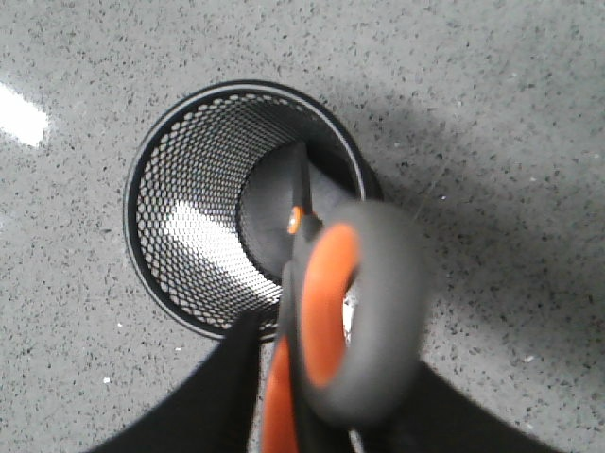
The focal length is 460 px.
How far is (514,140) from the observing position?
0.23 meters

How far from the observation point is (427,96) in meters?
0.24

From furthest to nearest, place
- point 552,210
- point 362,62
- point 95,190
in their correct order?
point 95,190, point 362,62, point 552,210

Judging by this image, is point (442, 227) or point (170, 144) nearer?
point (170, 144)

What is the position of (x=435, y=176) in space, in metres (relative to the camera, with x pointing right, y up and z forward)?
(0.066, 0.020, 0.237)

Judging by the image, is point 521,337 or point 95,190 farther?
point 95,190

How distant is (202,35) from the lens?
26.7 cm

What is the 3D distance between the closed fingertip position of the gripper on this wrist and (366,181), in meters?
0.06

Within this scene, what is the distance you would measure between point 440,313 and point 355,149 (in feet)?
0.40

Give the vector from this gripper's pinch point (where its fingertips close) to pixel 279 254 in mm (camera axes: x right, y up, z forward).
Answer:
(-15, 11, 131)

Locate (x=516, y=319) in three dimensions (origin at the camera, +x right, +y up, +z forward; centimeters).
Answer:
(10.2, -5.0, 22.7)

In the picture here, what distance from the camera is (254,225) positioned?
25.4 cm

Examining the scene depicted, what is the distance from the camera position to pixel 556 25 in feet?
0.74

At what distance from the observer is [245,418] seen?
0.287ft

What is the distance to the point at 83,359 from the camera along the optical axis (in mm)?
282

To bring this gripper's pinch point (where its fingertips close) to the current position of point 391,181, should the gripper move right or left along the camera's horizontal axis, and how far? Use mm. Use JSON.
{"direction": "right", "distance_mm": 44}

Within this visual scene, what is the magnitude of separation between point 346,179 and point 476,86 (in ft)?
0.26

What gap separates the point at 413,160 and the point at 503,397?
0.409ft

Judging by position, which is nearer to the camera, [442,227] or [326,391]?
[326,391]

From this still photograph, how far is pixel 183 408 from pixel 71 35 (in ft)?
0.94

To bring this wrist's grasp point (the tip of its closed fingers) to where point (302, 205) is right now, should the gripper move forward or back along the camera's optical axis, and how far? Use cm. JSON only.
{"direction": "forward", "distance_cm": 5.9}

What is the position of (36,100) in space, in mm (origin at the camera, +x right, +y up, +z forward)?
(-169, 73, 292)

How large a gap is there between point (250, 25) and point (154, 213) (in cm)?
12.6

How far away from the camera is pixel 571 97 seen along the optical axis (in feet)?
0.73

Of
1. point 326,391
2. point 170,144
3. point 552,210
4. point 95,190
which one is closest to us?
point 326,391

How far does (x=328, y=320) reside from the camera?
0.07 metres

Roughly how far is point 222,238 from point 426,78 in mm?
134
